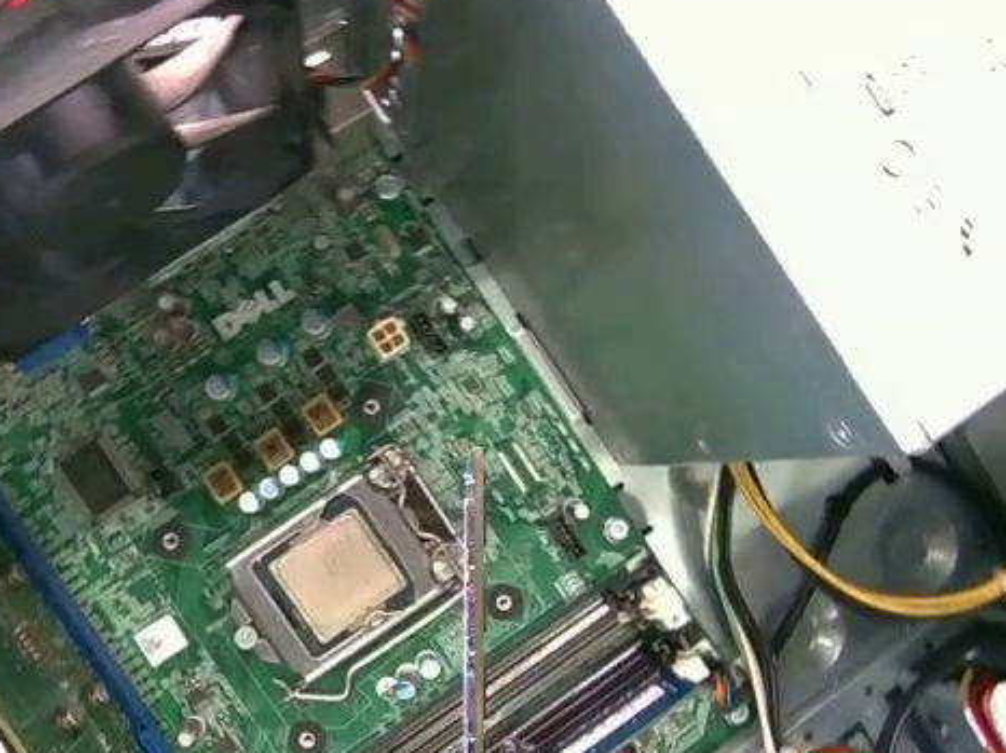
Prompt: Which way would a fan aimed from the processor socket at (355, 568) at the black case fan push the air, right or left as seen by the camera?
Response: left

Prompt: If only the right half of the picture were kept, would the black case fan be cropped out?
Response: yes

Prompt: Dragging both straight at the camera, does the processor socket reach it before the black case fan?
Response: no

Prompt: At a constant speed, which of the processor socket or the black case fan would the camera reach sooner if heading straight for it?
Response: the black case fan

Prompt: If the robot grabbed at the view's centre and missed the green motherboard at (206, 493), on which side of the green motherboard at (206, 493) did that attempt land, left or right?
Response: right

